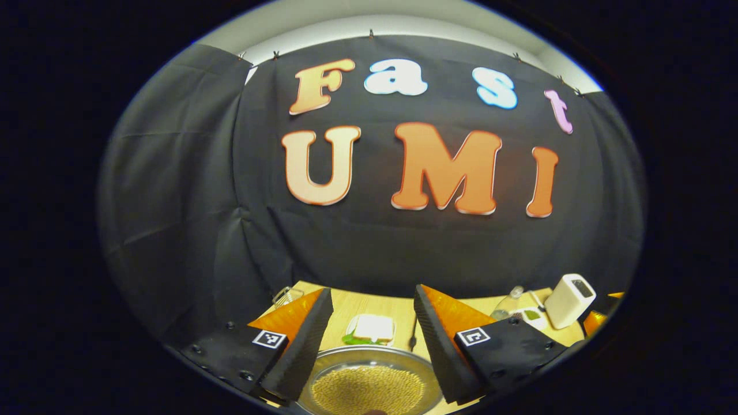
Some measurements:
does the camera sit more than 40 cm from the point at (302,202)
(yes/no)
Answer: Yes.
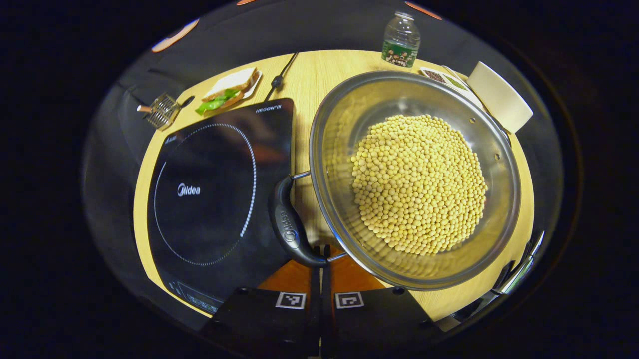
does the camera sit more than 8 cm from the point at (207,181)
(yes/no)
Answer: Yes.
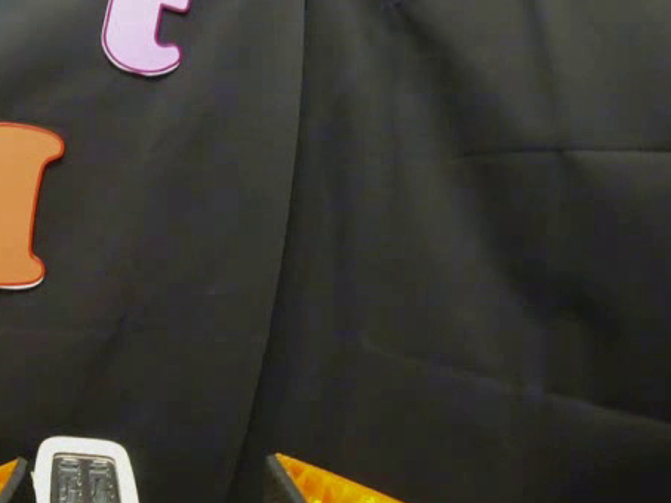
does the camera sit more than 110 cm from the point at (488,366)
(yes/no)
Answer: No.
